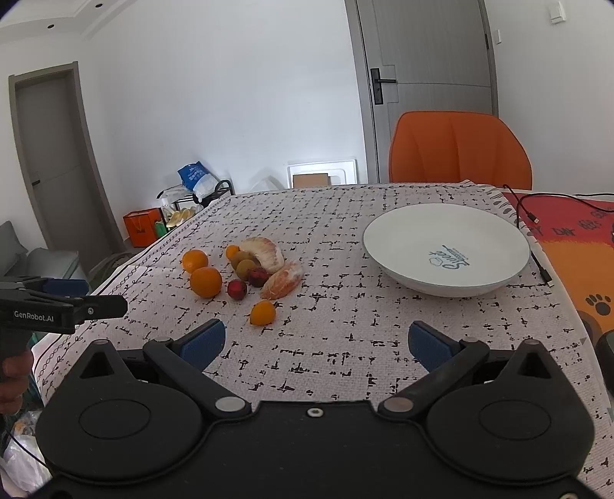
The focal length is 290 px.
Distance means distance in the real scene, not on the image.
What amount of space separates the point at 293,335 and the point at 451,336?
14.7cm

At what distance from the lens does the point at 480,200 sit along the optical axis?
0.47 m

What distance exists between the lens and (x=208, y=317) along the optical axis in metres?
0.31

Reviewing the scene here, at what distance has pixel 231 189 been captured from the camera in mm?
2050

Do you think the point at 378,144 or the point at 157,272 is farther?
the point at 378,144

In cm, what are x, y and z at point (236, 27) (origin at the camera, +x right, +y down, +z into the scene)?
(-53.4, -152.2, 143.5)

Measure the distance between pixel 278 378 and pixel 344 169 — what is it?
1.72 metres

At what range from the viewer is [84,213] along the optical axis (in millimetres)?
1985

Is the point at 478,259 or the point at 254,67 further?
the point at 254,67

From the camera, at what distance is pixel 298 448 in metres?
0.04

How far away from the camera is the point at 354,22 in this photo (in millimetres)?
1304

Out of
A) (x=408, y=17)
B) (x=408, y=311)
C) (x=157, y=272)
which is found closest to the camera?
(x=408, y=311)

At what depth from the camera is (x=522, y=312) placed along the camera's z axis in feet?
0.76

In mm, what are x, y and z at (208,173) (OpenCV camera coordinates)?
(-814, -607, 2008)

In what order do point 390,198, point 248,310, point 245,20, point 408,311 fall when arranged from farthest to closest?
point 245,20, point 390,198, point 248,310, point 408,311

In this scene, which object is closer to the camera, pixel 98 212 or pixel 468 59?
pixel 468 59

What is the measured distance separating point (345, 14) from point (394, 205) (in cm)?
157.8

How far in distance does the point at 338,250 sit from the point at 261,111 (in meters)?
1.70

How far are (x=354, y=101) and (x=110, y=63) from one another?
2.22 meters

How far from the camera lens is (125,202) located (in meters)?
2.38

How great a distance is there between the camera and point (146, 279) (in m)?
0.40

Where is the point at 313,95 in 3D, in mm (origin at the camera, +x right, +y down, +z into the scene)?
(-15, -994, 1618)

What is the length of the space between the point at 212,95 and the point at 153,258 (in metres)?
1.76
